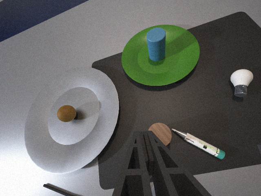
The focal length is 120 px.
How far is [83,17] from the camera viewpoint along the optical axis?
0.450 meters

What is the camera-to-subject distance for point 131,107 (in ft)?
0.873

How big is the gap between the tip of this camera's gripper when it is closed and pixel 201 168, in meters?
0.182

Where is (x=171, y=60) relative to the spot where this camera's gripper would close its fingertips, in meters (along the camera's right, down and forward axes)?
(0.091, -0.119, 0.199)

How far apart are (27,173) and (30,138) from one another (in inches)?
3.09

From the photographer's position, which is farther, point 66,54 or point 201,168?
point 66,54

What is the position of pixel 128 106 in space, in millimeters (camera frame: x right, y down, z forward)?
(-5, 19, 269)

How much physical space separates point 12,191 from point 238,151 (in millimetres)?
468

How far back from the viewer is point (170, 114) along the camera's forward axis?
24.0 centimetres

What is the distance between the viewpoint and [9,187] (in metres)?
0.267

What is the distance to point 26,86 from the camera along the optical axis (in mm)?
382

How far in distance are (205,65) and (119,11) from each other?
0.343 metres

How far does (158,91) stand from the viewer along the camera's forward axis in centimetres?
26.4

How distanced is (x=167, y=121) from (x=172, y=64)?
0.136 m

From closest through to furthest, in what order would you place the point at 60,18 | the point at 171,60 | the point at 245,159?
the point at 245,159 → the point at 171,60 → the point at 60,18

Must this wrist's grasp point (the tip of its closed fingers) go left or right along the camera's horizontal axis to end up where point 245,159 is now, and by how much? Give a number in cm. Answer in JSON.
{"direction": "right", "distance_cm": 17.6}

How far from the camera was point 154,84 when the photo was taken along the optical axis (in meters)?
0.253

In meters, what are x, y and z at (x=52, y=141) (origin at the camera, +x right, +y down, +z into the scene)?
(-0.185, 0.104, 0.277)

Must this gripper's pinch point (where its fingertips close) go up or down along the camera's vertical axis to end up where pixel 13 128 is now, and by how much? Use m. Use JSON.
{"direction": "down", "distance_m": 0.057}

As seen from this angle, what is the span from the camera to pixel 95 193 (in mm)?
220

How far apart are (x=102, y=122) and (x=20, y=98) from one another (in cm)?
31.3

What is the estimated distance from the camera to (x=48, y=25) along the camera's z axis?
491 mm

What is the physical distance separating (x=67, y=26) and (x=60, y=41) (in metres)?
0.079

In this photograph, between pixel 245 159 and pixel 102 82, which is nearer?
pixel 245 159

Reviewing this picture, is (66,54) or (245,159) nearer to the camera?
(245,159)

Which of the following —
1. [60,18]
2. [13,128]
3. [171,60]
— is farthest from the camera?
[60,18]

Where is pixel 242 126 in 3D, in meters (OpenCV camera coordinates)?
(0.196, 0.049, 0.203)
